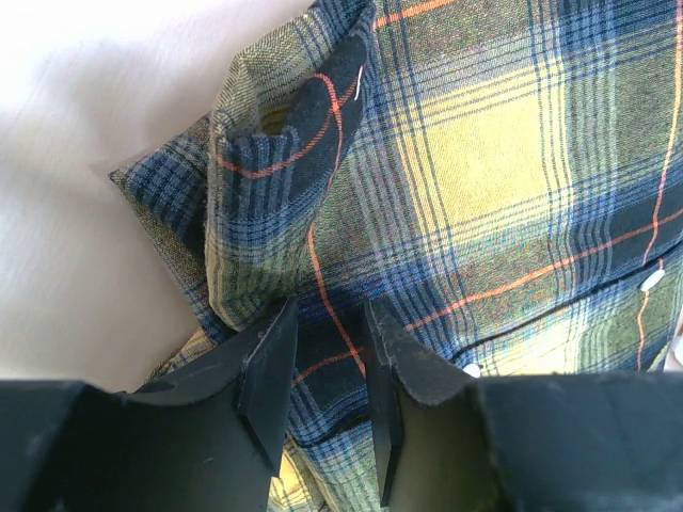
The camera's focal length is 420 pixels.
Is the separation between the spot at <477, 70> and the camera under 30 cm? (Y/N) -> Y
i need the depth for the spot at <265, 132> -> ~12.3 cm
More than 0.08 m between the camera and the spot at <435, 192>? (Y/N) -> Y
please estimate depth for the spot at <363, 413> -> ~16.9 cm
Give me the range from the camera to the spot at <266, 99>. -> ~12.1 cm
